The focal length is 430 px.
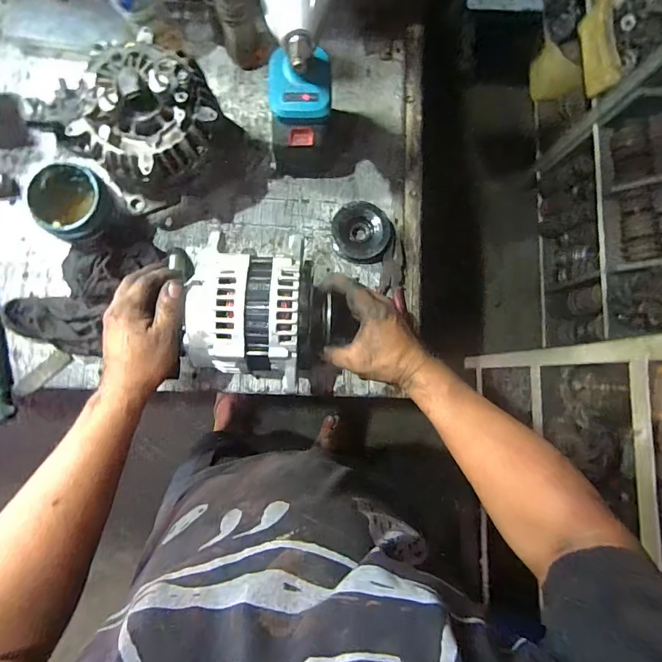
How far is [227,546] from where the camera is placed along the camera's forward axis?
327 millimetres

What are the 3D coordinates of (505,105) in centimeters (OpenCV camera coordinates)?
(63.3, -82.4, 154.7)

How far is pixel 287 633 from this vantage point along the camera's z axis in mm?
257

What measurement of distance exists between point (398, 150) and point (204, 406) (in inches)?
41.30

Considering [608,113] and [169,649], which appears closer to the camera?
[169,649]

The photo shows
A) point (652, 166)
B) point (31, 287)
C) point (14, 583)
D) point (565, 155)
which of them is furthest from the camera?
point (565, 155)

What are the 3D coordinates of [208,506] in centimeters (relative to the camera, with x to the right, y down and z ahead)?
(-11.4, 16.3, 39.6)

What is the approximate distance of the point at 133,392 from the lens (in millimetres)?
439

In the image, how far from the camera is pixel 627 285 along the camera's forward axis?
43.78 inches

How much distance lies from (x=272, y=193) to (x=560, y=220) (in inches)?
46.34

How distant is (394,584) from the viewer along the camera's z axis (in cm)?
28.3

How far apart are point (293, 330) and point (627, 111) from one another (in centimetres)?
120.0

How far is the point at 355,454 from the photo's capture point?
57.88 inches

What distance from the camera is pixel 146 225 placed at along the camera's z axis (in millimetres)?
586

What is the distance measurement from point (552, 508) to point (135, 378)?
0.416 m

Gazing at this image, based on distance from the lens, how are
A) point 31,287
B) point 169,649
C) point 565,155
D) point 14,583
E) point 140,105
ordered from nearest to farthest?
point 169,649 → point 14,583 → point 140,105 → point 31,287 → point 565,155

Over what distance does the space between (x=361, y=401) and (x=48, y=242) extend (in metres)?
1.079

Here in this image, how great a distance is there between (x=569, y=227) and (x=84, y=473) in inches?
58.47

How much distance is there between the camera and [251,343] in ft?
1.512

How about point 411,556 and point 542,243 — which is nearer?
point 411,556

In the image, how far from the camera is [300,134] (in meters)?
0.524

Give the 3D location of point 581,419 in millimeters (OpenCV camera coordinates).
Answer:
(563, 199, 965)

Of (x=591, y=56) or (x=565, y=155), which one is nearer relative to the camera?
(x=591, y=56)
